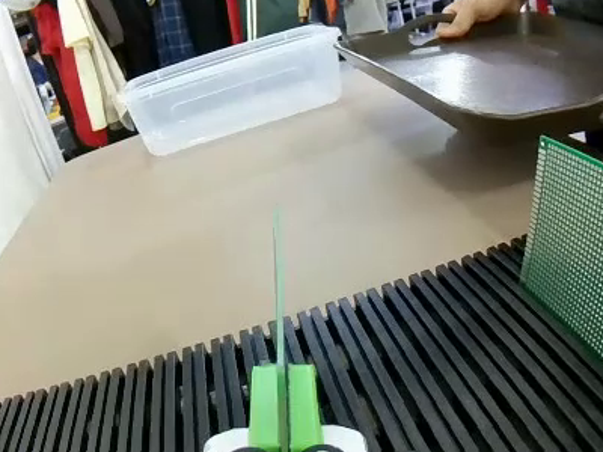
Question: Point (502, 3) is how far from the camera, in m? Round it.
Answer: about 0.63 metres

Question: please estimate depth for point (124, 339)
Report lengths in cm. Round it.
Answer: about 32 centimetres

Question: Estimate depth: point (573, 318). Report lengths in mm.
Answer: about 216 millimetres

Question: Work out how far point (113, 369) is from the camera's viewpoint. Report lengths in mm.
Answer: about 271 millimetres

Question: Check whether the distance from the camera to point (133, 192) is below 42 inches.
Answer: yes

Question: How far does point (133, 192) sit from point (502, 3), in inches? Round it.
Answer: about 20 inches

